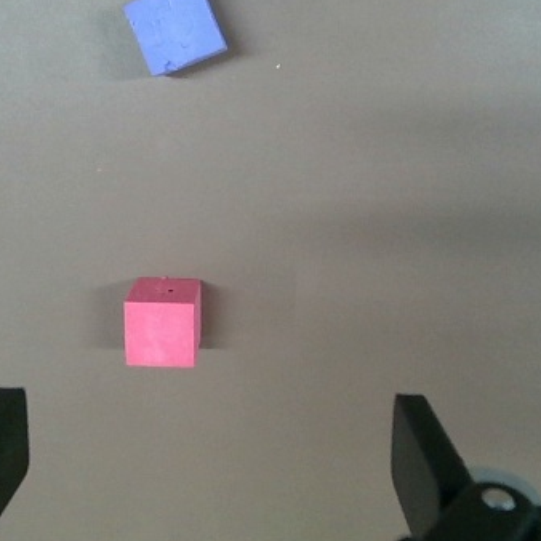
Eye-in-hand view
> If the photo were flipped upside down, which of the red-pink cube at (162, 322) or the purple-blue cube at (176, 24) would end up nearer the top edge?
The red-pink cube
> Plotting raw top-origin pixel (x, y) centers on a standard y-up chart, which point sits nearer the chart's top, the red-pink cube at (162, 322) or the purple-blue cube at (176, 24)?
The red-pink cube
